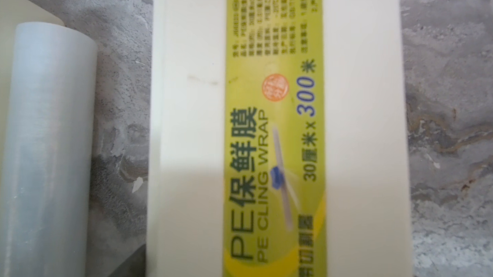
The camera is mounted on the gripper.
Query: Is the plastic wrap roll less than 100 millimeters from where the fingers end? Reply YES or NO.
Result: NO
